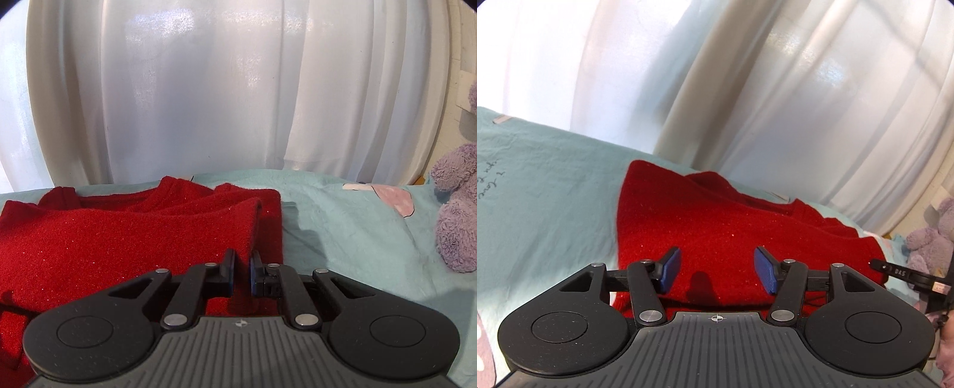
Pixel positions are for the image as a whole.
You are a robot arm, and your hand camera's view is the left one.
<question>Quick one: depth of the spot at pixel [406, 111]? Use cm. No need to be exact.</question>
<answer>39 cm.</answer>
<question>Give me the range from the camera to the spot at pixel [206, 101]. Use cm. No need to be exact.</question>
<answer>36 cm.</answer>
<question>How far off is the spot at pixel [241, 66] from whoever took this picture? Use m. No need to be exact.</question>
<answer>0.33 m.</answer>
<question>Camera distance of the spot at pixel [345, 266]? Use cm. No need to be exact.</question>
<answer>22 cm.</answer>
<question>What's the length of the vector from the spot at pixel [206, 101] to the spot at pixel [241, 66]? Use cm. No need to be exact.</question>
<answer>9 cm.</answer>
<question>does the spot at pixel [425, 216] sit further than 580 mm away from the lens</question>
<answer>No.</answer>
